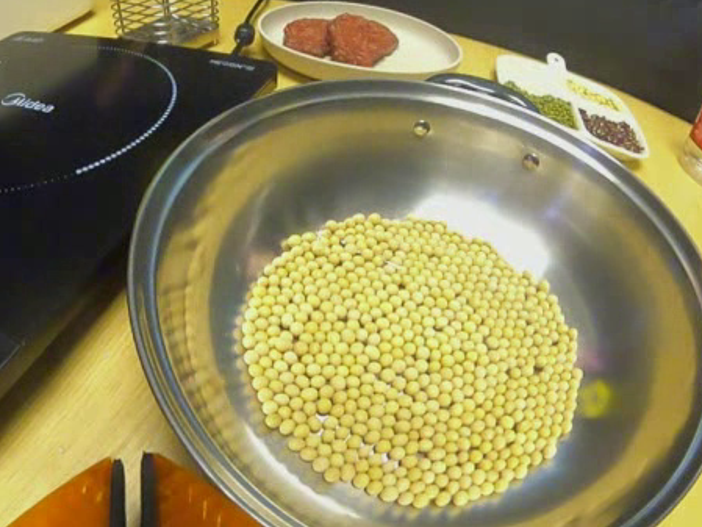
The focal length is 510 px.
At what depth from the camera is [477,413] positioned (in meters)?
0.225

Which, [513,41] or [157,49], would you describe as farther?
[513,41]

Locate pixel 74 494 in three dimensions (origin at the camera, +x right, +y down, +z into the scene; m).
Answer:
(-0.062, 0.068, 0.100)

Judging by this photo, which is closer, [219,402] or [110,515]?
[110,515]

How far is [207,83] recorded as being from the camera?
12.19 inches

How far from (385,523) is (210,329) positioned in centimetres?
12.0

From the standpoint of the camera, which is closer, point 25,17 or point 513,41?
point 25,17

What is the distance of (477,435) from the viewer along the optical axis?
0.217 m

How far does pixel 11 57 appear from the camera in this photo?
313 millimetres

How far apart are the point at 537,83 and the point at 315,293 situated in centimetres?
41.2

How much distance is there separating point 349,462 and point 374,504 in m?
0.024

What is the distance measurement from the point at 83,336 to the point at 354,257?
0.483ft

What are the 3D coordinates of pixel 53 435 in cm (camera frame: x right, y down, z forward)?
(-12.1, 8.8, 17.8)

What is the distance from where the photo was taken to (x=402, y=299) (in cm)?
26.1

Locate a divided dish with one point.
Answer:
[576, 105]

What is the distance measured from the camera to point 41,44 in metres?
0.333

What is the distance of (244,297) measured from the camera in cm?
23.5

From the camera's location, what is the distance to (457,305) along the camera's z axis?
10.55 inches
